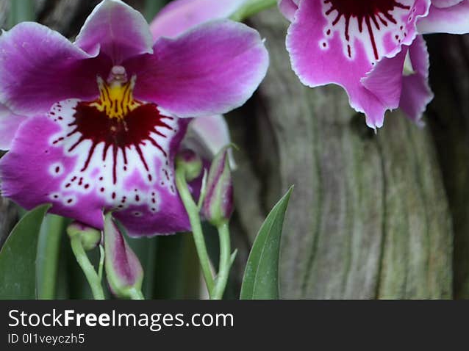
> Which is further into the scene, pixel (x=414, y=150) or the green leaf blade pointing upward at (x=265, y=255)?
pixel (x=414, y=150)
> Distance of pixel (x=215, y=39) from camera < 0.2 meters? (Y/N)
N
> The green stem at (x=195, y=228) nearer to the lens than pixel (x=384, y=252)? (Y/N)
Y
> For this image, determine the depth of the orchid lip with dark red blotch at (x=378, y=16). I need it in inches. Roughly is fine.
15 inches
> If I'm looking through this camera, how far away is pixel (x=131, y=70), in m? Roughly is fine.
0.37 meters
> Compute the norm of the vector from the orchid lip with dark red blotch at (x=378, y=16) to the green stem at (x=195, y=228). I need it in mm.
89 millimeters
